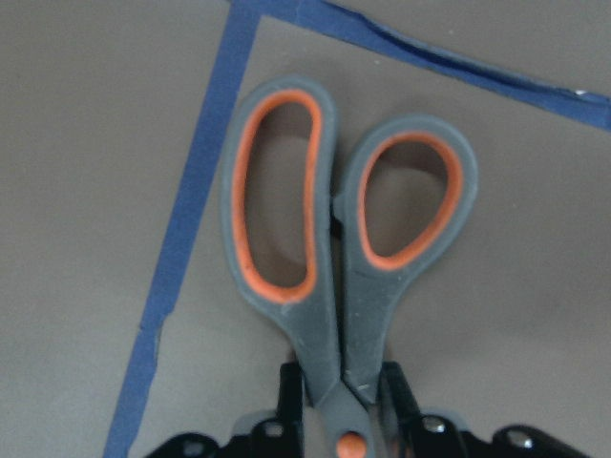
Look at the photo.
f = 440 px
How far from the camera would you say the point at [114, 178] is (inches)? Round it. I'd estimate 6 in.
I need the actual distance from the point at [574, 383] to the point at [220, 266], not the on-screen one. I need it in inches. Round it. Estimated: 5 in.
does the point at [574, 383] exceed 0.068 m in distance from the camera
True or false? True
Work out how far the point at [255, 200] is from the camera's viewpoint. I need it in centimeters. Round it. 15 cm, roughly.
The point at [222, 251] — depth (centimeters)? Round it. 15 cm, roughly.
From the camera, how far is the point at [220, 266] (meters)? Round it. Around 0.15 m.
